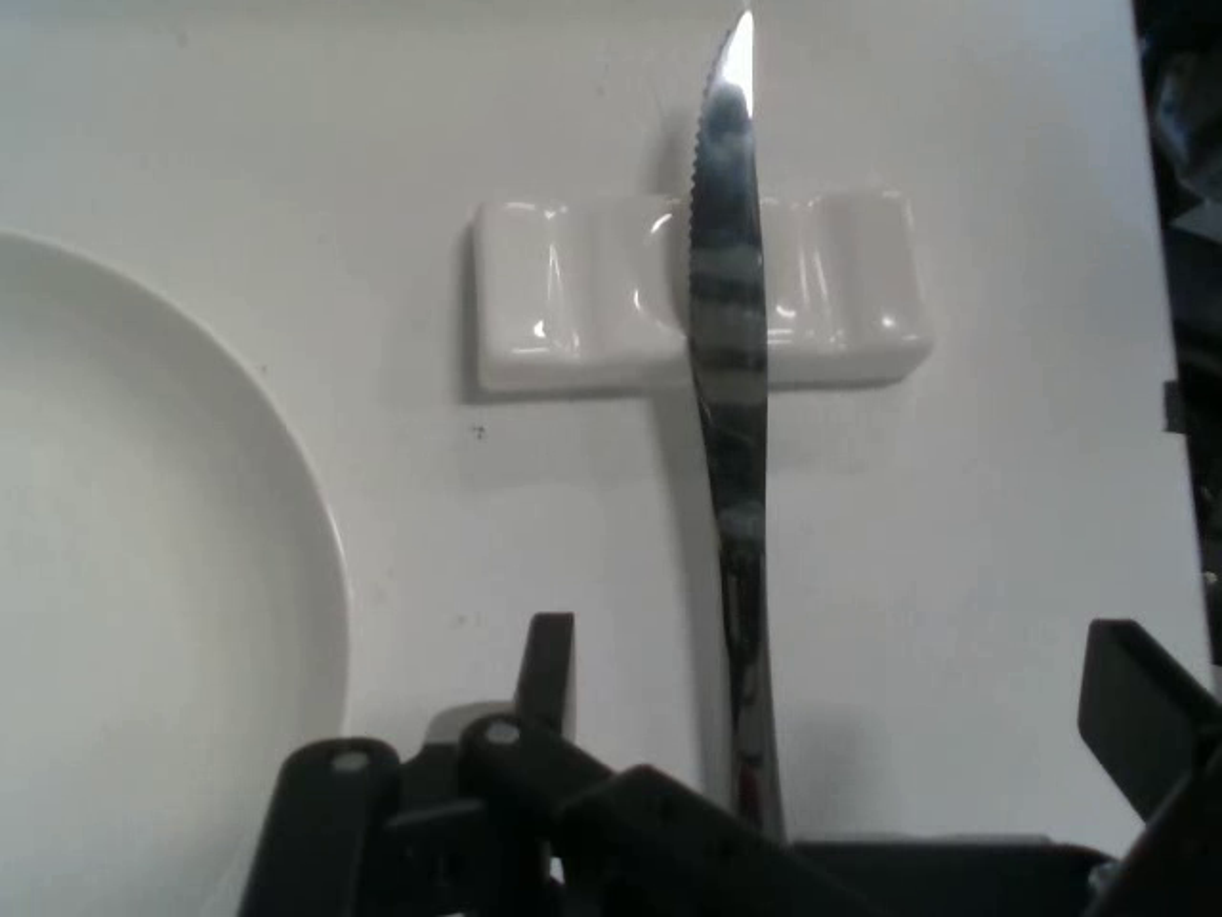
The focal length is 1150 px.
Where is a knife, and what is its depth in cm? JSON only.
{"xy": [728, 323], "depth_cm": 25.5}
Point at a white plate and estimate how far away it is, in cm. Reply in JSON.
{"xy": [176, 597], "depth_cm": 25.4}
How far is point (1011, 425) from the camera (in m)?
0.282
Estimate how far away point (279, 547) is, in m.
0.249
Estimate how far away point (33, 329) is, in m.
0.253
